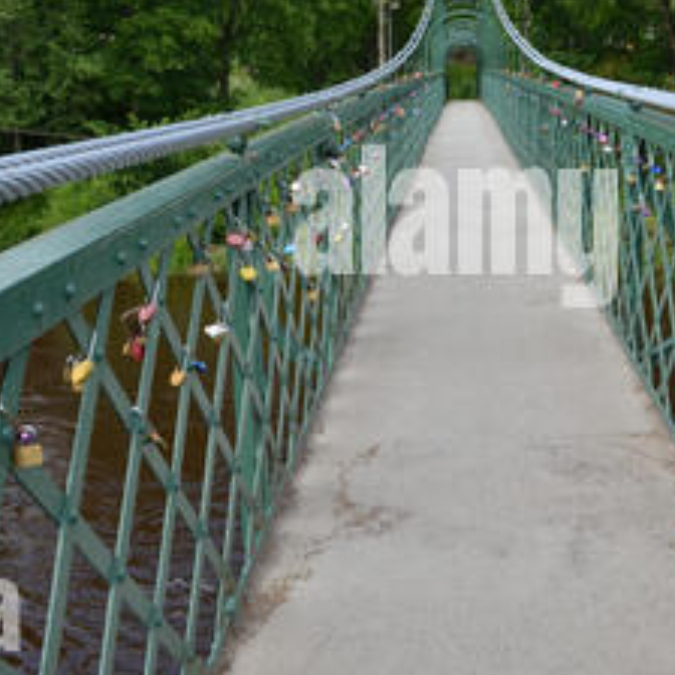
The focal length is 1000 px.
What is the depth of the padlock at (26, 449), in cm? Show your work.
Opposite edges: (28, 424), (28, 469)
True size ≈ 4.8 cm
Apparent size = 469 − 424 = 45 px
Depth = focal length × true size ÷ apparent size = 1000 × 4.8 ÷ 45 = 106.7 cm
